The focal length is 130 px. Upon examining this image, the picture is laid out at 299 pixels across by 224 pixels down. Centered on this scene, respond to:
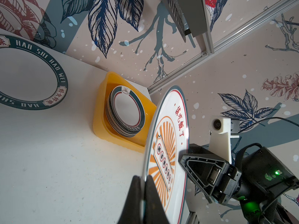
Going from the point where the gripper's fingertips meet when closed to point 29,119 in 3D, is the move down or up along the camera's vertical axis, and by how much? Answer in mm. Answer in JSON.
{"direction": "up", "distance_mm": 34}

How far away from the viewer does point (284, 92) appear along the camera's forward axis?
0.556 m

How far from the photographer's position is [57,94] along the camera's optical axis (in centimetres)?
31.7

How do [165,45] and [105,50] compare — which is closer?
[105,50]

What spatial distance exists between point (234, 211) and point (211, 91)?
1.809 ft

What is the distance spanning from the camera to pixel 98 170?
34.8 centimetres

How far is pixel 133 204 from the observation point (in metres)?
0.067

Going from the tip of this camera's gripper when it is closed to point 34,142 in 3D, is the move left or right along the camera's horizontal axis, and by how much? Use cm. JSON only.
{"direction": "left", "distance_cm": 23.7}

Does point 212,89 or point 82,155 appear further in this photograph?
point 212,89

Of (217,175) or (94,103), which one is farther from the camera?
(94,103)

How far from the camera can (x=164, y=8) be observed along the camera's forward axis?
42.0 cm

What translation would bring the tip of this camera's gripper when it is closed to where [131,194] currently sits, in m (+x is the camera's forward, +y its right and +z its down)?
(-0.020, -0.004, -0.004)

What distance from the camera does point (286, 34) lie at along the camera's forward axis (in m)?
0.568

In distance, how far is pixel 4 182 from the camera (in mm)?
200

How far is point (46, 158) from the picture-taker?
0.260 meters

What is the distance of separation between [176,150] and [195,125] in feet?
1.887

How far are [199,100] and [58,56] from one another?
0.678 meters

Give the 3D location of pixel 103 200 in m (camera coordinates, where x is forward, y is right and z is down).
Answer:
(0.328, -0.123, 0.218)

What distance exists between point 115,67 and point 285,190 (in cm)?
62.0

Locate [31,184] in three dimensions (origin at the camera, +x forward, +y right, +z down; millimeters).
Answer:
(226, -223, 128)

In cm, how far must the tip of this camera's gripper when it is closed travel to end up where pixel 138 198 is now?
2.4

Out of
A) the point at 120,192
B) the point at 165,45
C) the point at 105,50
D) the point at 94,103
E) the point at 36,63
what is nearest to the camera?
the point at 36,63

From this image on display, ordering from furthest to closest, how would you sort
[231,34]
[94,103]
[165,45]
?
[231,34] > [165,45] > [94,103]

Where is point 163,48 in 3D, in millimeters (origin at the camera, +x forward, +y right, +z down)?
(591, 64, -280)

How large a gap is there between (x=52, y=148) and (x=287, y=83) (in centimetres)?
85.6

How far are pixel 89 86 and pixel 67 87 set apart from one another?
0.101m

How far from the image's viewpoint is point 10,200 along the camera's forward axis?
199 millimetres
